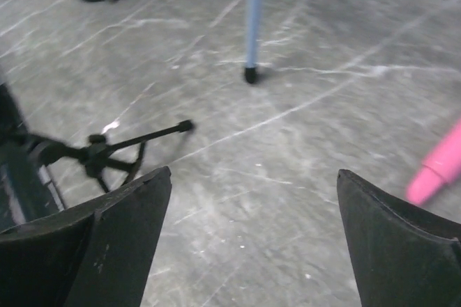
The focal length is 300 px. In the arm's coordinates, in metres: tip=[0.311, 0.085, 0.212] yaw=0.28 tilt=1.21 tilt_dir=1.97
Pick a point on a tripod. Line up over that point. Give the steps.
Tripod: pixel (47, 150)
Going straight down, the gripper lands at: (313, 211)
Gap right in the picture ≈ -0.208 m
Gap up in the picture ≈ 0.044 m
Picture right, in the arm's axes = (cos(yaw), sin(yaw)) = (cos(0.28), sin(0.28)) = (0.961, 0.276)
Picture up, in the arm's axes = (-sin(yaw), cos(yaw)) = (-0.276, 0.961)
Move = gap right × picture right + gap up × picture up = -0.208 × (0.961, 0.276) + 0.044 × (-0.276, 0.961) = (-0.212, -0.015) m
New position = tip + move = (0.311, 0.085) + (-0.212, -0.015) = (0.099, 0.070) m
Distance to move = √((-0.212)² + (-0.015)²) = 0.213 m
Lined up to begin with (within 0.02 m)? 0.213 ≥ 0.02, so no
